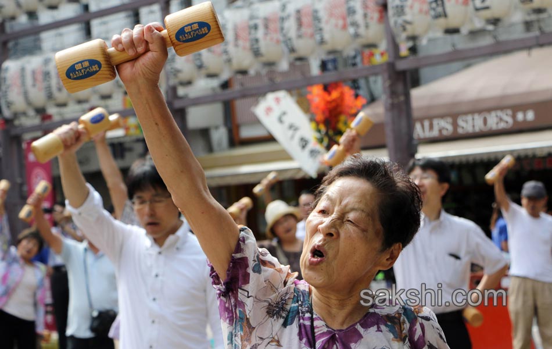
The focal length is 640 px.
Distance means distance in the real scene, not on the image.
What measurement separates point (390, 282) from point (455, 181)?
6.03 metres

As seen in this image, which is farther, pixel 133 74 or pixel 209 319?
pixel 209 319

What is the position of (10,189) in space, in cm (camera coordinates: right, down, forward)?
(-348, 19, 845)

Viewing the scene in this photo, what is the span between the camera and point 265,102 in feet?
23.5

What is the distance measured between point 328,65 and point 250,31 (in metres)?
6.75

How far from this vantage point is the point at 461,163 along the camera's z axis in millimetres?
10844

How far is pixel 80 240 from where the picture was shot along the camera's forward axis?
26.8ft

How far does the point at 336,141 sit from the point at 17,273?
11.8 feet

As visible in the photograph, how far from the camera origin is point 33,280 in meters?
6.61

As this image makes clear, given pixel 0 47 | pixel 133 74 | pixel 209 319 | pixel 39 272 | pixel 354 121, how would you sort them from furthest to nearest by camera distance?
pixel 0 47 → pixel 39 272 → pixel 354 121 → pixel 209 319 → pixel 133 74

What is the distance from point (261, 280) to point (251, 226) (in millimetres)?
11847

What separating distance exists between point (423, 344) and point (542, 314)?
16.5 ft

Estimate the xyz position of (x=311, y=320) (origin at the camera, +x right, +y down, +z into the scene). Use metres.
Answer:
(0.10, 0.39, 1.74)

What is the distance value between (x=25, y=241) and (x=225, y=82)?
23.7 feet

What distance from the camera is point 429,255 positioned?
13.3 feet

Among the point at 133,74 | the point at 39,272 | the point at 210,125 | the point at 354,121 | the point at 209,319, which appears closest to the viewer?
the point at 133,74

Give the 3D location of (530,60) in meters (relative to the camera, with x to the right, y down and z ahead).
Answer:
(4.33, -1.95, 10.98)

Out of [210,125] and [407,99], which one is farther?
[210,125]

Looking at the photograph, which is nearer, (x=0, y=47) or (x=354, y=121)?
(x=354, y=121)

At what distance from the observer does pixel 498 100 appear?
391 inches

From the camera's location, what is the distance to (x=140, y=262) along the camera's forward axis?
3172 millimetres

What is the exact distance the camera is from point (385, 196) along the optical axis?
70.0 inches

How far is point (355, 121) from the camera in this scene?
13.1 feet
